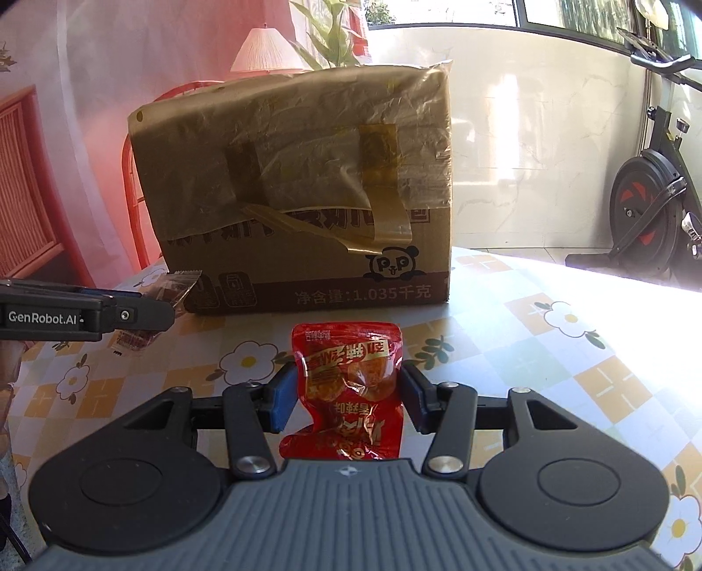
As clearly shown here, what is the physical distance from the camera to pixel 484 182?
124.0cm

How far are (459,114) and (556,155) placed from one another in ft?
1.538

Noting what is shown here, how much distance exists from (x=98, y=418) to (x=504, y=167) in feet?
4.778

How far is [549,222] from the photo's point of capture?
4.179ft

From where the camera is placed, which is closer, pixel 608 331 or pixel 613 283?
pixel 608 331

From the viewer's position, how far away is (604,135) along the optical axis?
0.987 m

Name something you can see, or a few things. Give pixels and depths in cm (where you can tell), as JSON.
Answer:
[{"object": "clear packet", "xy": [175, 283]}, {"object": "red snack pouch", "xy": [348, 382], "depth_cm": 13.2}, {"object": "table", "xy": [548, 359], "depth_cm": 22.5}, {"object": "exercise bike", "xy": [649, 211]}]

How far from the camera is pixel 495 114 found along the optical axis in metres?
1.076

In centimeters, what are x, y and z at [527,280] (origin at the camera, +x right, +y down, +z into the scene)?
(19.8, -1.0, 32.4)

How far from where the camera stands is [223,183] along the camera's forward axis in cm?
25.7

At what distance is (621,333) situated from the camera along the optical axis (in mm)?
225

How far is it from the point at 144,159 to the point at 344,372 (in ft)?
0.896

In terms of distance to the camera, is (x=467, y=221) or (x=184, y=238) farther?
(x=467, y=221)

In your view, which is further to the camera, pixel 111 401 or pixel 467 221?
pixel 467 221

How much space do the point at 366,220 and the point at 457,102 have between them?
1.131 meters

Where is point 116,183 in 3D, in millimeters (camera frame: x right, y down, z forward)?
(-414, -190, 456)

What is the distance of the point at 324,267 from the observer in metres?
0.298

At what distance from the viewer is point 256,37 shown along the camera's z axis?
0.578m
